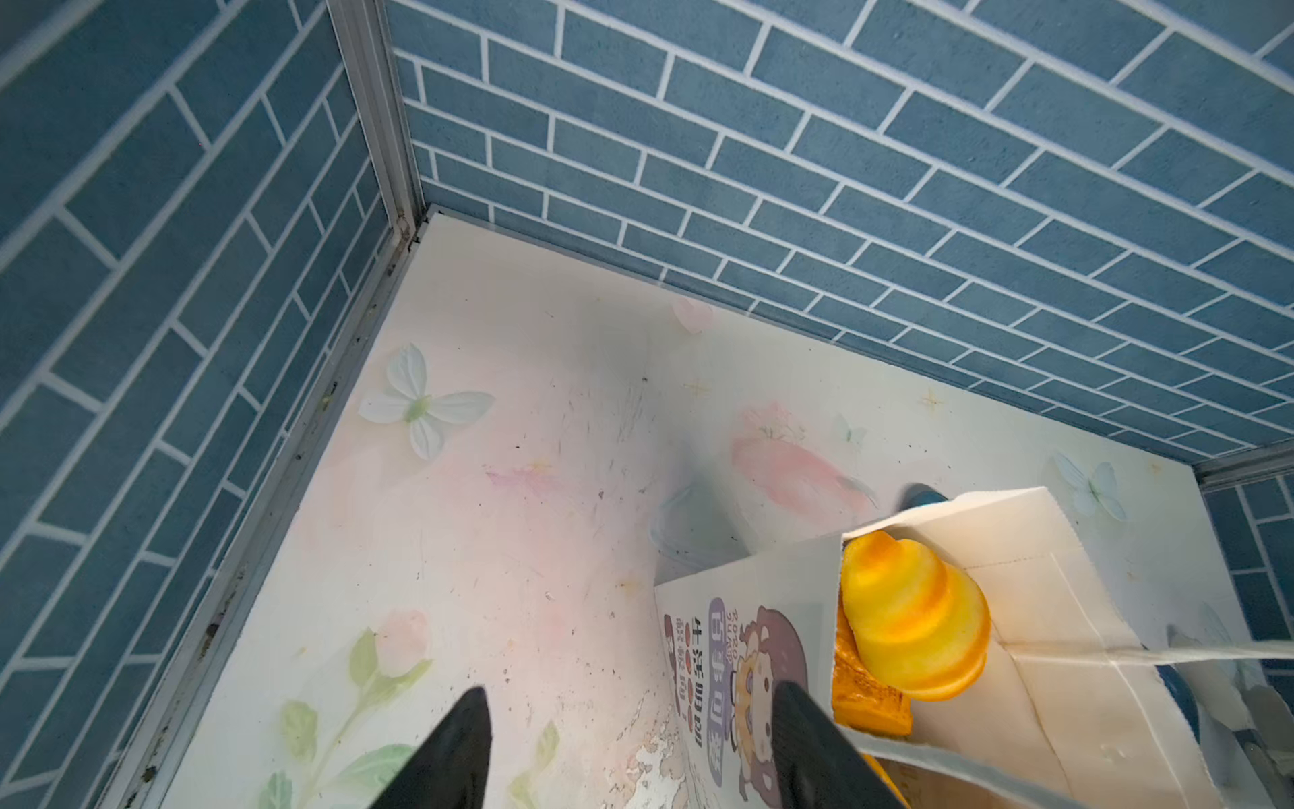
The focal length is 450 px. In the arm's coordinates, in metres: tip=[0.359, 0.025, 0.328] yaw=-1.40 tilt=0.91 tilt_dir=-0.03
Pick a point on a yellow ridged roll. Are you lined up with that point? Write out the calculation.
Yellow ridged roll: pixel (914, 605)
Going straight down, the gripper lands at: (529, 675)
Gap right in the picture: about 0.166 m
Gap up in the picture: about 0.030 m
Picture right, in the arm's axes = (cos(yaw), sin(yaw)) = (cos(-1.40), sin(-1.40)) = (0.170, -0.985)
Picture up, in the arm's axes = (-sin(yaw), cos(yaw)) = (0.985, 0.170)
Move = gap right * picture right + gap up * picture up = 0.166 * (0.170, -0.985) + 0.030 * (0.985, 0.170) = (0.058, -0.158) m
Target = tip + move = (0.359, 0.025) + (0.058, -0.158) = (0.417, -0.133) m
Distance to move = sqrt(0.058^2 + (-0.158)^2) = 0.168 m
Lined up (within 0.02 m)? 0.168 >= 0.02, so no
